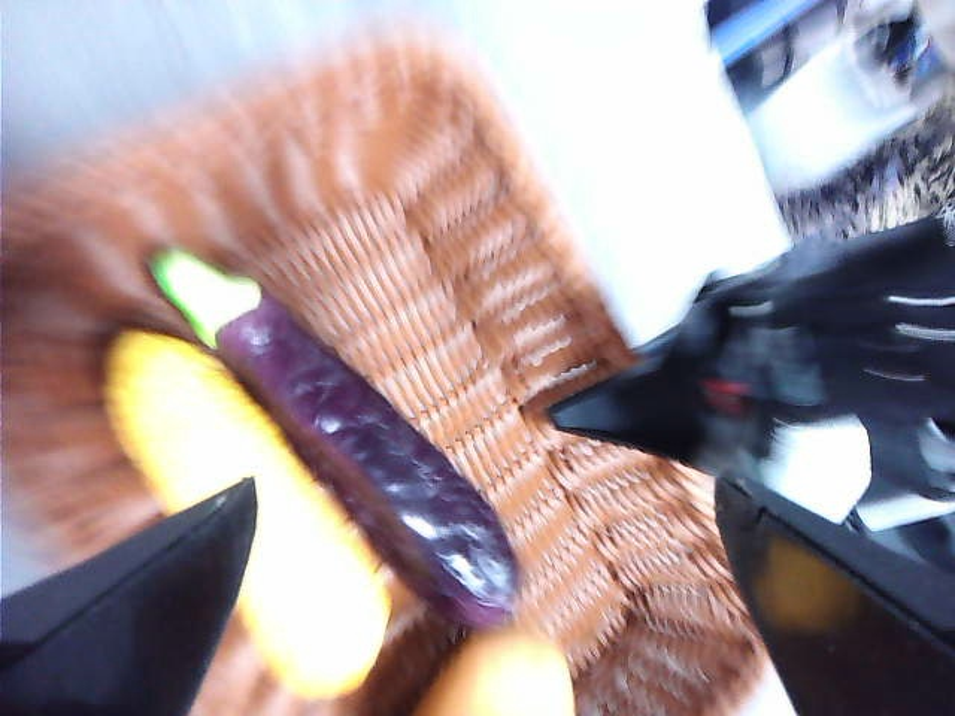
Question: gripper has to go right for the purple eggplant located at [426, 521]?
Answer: no

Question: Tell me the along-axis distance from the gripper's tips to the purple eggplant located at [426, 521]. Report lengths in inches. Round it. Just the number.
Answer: 3

